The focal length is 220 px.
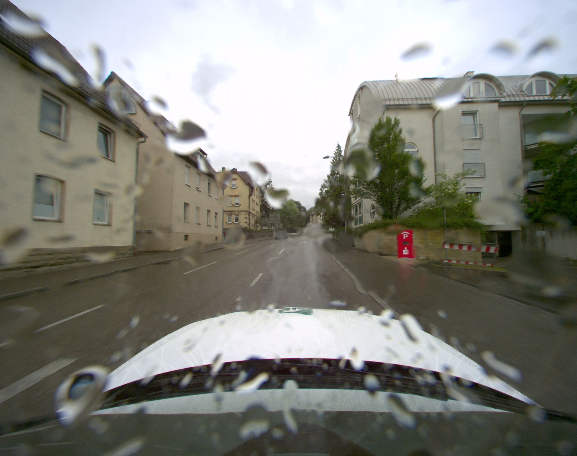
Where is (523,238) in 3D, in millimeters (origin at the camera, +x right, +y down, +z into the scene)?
(16720, 821, 15667)

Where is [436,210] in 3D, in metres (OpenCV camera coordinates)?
(8.09, -0.88, 12.14)

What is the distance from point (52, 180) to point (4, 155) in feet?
4.88

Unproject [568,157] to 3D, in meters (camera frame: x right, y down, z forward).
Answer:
(16.71, -4.13, 13.07)

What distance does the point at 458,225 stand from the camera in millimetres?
11222

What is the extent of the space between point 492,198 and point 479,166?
2379 mm

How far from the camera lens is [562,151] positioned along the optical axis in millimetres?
16184

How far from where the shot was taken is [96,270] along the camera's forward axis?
316 inches

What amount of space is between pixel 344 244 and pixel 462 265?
11508 mm

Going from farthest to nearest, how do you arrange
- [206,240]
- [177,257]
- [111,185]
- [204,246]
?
[206,240] > [204,246] > [177,257] > [111,185]

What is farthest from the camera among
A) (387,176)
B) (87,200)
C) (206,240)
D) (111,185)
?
(206,240)

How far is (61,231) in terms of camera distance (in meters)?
8.24

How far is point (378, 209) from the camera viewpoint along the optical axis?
1710 cm

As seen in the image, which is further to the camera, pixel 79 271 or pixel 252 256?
pixel 252 256

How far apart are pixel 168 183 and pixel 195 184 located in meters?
3.40

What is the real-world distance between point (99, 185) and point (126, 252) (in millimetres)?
3508

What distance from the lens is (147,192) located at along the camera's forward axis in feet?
50.8

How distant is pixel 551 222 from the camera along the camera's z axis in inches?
556

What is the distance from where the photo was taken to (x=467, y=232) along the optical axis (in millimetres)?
11283

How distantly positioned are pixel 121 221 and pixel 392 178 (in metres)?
15.3

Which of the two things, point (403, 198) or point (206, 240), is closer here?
point (403, 198)

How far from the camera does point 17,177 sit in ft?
22.9
